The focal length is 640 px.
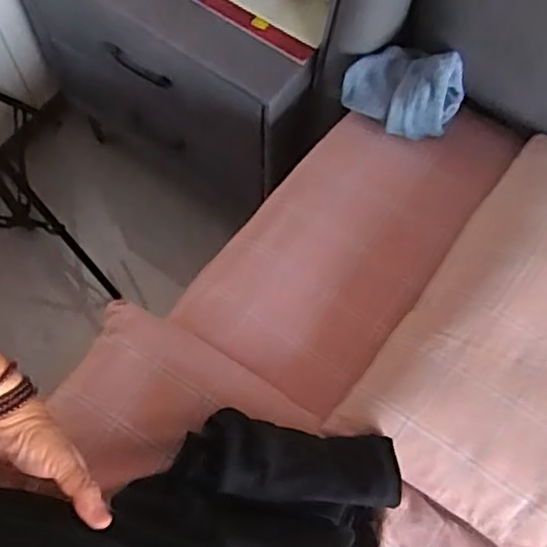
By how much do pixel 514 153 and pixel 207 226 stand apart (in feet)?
2.221

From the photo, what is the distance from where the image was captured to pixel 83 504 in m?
0.436

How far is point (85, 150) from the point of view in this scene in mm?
1445

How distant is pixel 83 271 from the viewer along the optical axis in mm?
1404

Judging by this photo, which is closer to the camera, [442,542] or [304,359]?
[442,542]

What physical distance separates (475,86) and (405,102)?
9.5 centimetres

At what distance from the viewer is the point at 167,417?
63.1cm

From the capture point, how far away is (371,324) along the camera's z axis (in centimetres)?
71.1

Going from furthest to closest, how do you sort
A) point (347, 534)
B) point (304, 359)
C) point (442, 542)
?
point (304, 359) > point (442, 542) > point (347, 534)

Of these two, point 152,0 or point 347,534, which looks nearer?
point 347,534

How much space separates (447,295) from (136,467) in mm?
365

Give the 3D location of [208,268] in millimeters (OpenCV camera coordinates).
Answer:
(-79, -2, 758)

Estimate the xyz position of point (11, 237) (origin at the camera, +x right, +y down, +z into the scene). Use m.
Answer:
(-0.553, -0.070, 1.341)

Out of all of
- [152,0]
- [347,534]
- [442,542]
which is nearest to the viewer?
[347,534]

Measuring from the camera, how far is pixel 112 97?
1.205 metres

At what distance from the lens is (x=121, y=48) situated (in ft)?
3.373

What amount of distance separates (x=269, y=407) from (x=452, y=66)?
1.503 feet

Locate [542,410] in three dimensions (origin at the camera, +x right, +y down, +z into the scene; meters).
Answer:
(0.255, 0.133, 0.610)

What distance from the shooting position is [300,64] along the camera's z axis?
2.963 feet

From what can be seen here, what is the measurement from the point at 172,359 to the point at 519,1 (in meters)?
0.529

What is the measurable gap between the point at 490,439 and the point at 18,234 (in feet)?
3.494

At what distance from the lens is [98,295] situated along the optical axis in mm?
1467
